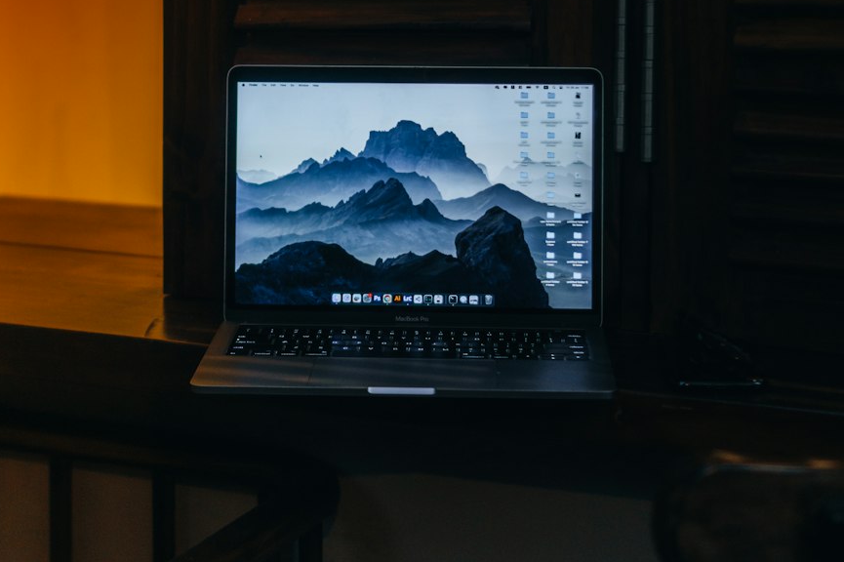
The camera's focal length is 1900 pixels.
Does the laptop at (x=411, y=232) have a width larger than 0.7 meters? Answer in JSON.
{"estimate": false}
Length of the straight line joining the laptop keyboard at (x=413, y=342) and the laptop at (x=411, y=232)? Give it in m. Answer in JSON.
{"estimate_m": 0.1}
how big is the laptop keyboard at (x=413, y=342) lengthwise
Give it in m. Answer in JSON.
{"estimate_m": 0.3}
